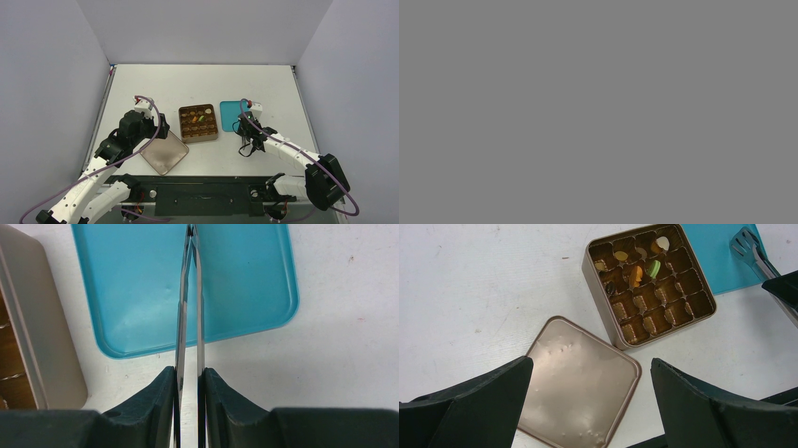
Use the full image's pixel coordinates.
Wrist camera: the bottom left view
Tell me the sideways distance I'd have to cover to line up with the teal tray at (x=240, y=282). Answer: It comes to 4.5 cm to the right.
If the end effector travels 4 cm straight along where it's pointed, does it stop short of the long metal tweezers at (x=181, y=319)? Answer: Yes
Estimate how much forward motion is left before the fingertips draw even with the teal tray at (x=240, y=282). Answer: 9.1 cm along the approach axis.
